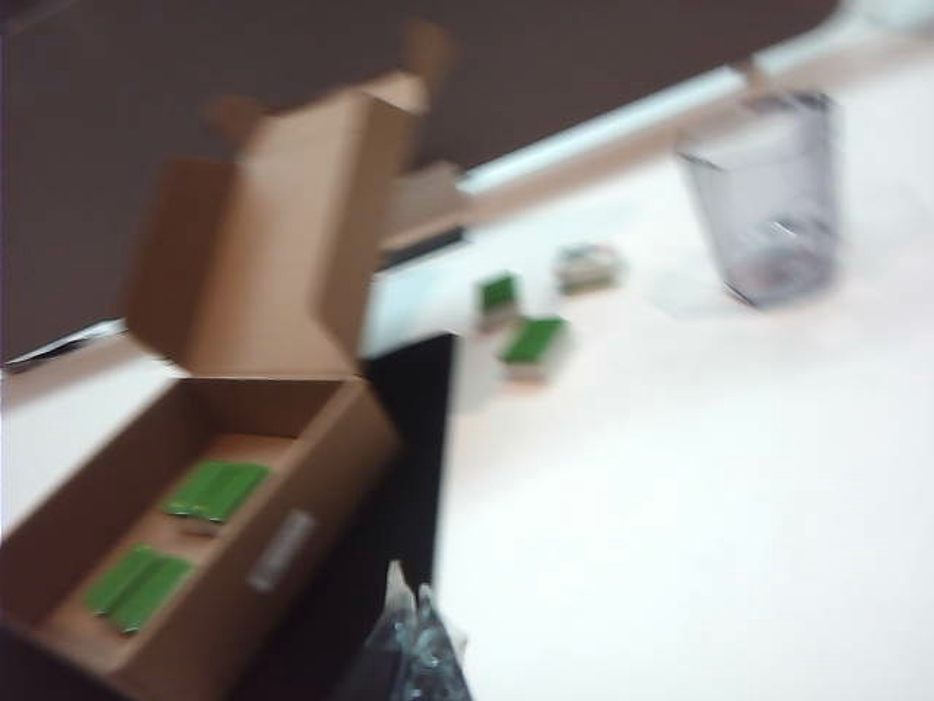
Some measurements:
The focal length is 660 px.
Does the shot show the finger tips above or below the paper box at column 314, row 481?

Below.

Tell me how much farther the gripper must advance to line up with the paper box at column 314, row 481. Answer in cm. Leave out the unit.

20.7

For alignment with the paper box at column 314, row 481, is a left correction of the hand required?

Yep.

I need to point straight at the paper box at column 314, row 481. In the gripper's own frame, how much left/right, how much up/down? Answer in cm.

left: 8.3 and down: 17.0

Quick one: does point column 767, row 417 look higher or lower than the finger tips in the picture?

Higher.

